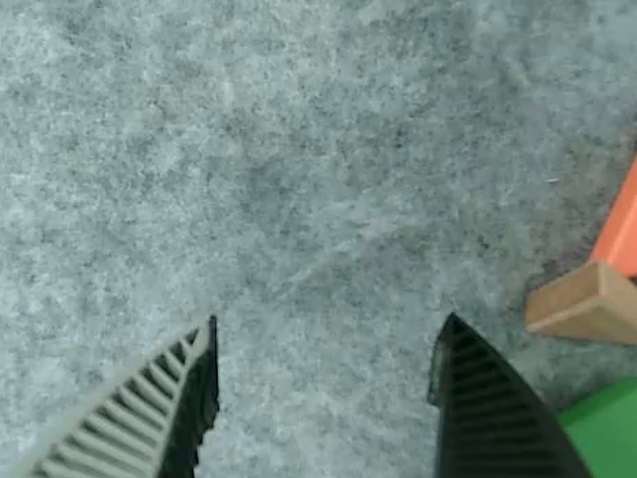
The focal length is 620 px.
- So how far away from us is the point at (128, 140) in this picture? [m]
- 0.137 meters
- How far into the scene is the point at (585, 336), counting from the camera? [m]
- 0.138 meters
- Estimate depth: the point at (233, 21). [m]
- 0.138 meters
- Say how far the point at (184, 174) is from the point at (437, 189). [m]
- 0.057 meters
- I'd like the distance from the camera to the point at (247, 400). [m]
- 0.142 meters
